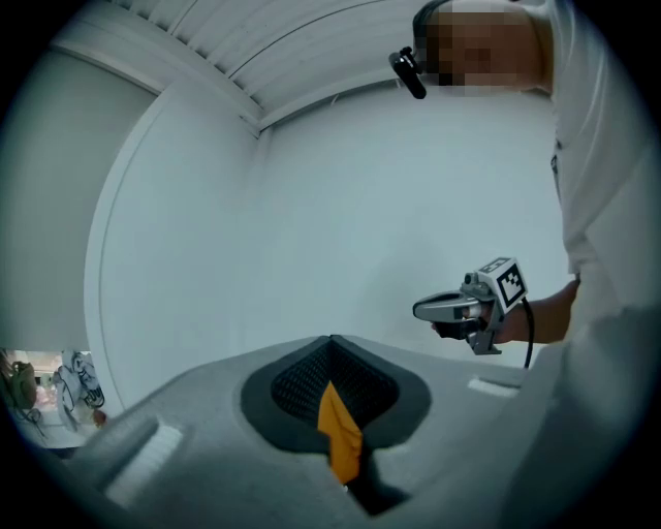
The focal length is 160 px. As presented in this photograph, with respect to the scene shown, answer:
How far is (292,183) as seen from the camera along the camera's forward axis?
1141 mm

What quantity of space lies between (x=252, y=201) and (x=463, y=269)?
5.114ft

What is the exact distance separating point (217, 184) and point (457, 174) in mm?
1687

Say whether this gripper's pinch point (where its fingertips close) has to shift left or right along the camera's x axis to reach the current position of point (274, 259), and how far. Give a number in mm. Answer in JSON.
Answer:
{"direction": "left", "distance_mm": 410}

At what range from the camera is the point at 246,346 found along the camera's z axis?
109.2 centimetres

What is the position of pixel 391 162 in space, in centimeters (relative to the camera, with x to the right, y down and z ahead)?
(38.9, -63.2, 83.5)

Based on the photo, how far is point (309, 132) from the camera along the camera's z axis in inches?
46.55

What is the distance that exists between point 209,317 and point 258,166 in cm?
140.1

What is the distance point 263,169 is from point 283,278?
1148mm

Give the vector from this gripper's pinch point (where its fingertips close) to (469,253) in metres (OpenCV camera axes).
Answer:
(0.671, -0.103, 0.498)

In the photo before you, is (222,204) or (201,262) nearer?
(201,262)

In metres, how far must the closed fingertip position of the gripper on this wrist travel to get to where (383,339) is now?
0.738

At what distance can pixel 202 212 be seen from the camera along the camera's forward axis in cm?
94.5

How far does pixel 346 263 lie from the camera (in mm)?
865

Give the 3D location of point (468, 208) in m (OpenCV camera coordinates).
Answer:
(0.723, -0.290, 0.628)

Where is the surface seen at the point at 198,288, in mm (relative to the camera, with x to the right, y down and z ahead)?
(-938, 180, 919)

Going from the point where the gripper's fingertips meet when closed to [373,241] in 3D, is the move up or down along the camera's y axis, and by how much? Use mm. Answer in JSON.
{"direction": "up", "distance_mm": 176}

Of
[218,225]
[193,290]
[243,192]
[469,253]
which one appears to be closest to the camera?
[469,253]

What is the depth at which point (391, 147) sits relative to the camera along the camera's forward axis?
84.8cm

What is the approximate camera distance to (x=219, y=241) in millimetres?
1080

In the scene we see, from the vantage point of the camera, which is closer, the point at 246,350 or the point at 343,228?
the point at 343,228

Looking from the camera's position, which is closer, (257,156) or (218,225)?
(218,225)

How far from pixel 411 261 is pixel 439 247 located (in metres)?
0.160

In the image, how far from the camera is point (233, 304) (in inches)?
44.74

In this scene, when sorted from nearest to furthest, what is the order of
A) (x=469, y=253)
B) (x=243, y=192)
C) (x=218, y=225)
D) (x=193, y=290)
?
1. (x=469, y=253)
2. (x=193, y=290)
3. (x=218, y=225)
4. (x=243, y=192)

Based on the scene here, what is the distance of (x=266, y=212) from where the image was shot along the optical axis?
1.206 metres

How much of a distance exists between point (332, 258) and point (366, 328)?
0.428m
